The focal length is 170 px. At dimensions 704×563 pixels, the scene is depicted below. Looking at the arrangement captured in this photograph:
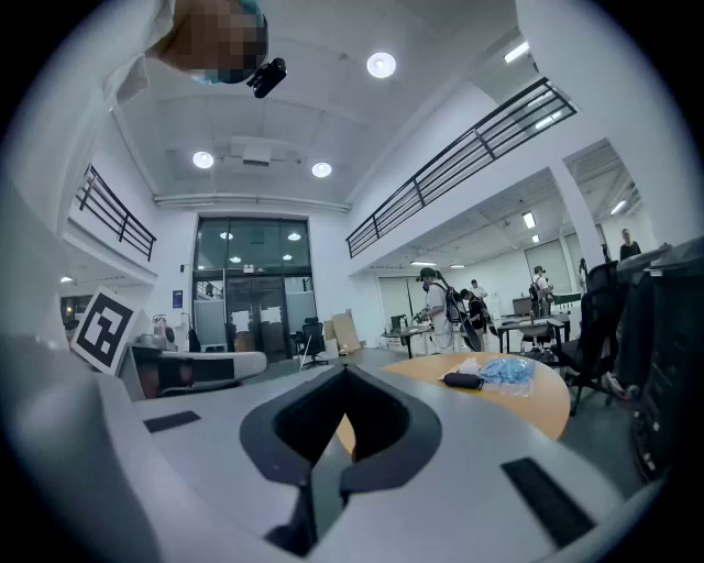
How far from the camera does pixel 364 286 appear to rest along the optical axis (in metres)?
5.172

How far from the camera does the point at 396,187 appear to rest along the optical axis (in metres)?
3.366

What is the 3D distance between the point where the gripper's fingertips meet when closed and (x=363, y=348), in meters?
4.980

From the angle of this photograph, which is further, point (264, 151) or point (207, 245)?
point (207, 245)

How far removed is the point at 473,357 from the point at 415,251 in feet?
11.779

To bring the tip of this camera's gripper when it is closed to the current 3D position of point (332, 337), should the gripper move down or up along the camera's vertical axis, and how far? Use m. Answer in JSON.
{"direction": "down", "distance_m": 1.390}

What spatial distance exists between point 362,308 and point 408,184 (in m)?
3.523

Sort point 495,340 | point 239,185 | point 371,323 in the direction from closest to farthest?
1. point 495,340
2. point 239,185
3. point 371,323

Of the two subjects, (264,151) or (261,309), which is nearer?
(264,151)

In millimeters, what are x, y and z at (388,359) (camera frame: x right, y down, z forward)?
(845, 1771, 3521)

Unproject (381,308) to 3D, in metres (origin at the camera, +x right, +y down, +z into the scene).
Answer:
(0.957, 0.890, 5.285)

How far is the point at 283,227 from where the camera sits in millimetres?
4519

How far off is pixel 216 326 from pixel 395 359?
13.930 ft

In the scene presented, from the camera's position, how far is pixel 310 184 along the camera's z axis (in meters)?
4.029

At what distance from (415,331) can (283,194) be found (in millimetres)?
4613

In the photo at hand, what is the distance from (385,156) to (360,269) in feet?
9.850

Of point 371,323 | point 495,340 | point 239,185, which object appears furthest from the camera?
point 371,323

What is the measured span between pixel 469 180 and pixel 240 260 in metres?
5.003

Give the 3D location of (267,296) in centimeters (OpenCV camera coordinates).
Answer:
(-211.8, 39.0, 394.7)

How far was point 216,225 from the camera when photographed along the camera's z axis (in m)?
3.600

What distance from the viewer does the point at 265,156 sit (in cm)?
272.2

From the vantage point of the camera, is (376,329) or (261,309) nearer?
(261,309)

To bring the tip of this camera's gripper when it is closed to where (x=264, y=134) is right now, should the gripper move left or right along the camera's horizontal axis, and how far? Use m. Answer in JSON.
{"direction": "left", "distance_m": 1.682}

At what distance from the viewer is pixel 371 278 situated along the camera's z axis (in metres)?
5.357

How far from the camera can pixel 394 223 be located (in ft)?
11.726

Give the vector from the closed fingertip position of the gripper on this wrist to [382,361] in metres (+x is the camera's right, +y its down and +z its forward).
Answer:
(0.682, 1.712, 3.309)

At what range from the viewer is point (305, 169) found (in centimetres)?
353.4
